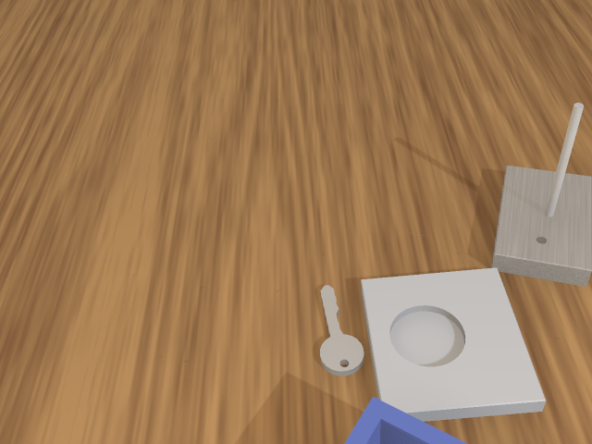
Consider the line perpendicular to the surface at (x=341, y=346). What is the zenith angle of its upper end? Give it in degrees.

approx. 0°

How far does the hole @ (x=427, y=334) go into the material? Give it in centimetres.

approx. 0.4 centimetres

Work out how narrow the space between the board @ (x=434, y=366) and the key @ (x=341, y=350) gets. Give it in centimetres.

approx. 0.3 centimetres

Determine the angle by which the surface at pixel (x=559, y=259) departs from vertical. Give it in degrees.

approx. 89°

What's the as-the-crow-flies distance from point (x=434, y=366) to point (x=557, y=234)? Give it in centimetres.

approx. 9.9 centimetres

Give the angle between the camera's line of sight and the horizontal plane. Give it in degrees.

approx. 44°

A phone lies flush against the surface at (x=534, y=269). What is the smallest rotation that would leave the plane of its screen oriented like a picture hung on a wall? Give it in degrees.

approx. 0°

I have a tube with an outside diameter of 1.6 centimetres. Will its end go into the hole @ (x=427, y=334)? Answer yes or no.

yes

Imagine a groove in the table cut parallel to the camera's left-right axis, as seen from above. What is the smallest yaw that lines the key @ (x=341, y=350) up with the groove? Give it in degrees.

approx. 73°

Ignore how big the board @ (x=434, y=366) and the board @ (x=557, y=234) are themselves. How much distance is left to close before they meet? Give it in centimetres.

approx. 0.5 centimetres

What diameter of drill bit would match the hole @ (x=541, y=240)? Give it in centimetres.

approx. 0.5 centimetres

